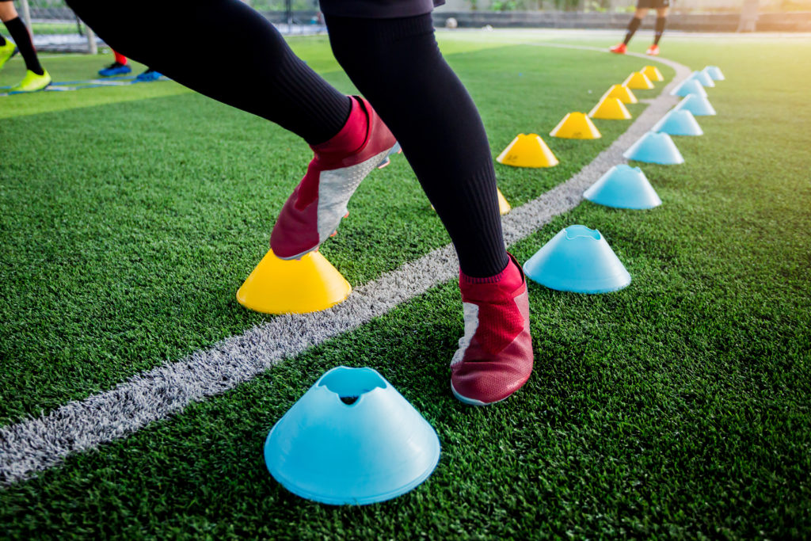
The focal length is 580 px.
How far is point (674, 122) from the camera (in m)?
4.176
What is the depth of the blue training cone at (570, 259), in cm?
182.7
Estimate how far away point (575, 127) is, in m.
4.023
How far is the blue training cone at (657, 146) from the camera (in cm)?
341.0
